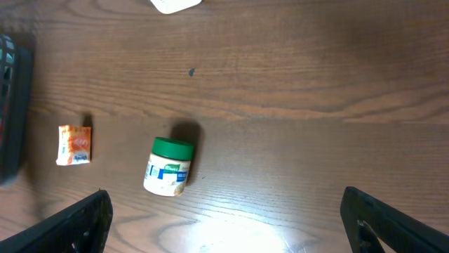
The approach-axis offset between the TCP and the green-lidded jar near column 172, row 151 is nine inches.
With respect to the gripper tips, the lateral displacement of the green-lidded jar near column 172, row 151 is three inches to the left.
